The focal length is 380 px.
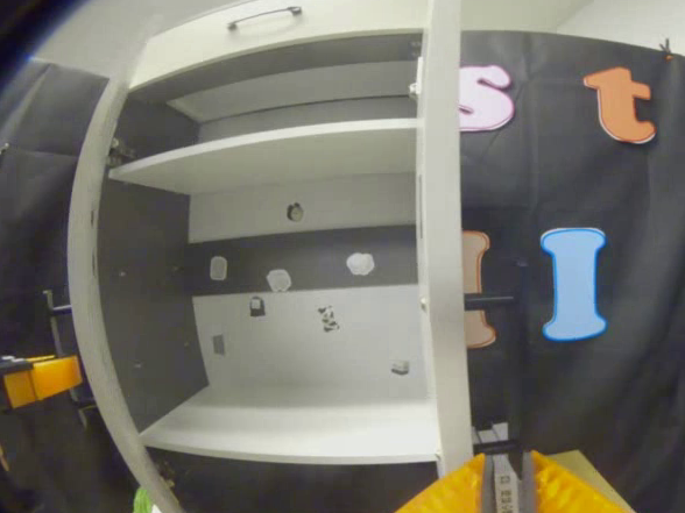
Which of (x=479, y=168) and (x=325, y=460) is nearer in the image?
(x=325, y=460)

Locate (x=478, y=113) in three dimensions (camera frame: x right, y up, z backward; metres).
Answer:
(0.332, 0.461, -0.925)

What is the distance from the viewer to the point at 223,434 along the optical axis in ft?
1.819

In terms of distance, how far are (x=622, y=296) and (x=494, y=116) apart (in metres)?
0.690

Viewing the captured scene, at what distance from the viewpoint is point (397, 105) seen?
0.664 metres

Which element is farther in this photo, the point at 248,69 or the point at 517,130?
the point at 517,130

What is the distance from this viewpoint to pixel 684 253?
0.700 meters

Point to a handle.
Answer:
(268,15)

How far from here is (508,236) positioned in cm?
90.6

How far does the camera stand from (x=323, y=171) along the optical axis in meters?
0.652

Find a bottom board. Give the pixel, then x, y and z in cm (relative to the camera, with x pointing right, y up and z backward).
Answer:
(303, 428), at (-9.0, -31.7, -57.9)

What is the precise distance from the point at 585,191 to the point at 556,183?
87 mm

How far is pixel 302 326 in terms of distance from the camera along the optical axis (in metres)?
0.742

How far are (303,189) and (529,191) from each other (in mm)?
590

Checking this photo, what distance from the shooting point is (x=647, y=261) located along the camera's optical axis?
76.8 cm

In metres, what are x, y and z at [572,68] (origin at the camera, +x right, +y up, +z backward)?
(0.598, 0.688, -0.848)

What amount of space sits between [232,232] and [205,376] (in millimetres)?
349

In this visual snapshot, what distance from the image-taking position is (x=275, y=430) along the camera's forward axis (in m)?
0.573
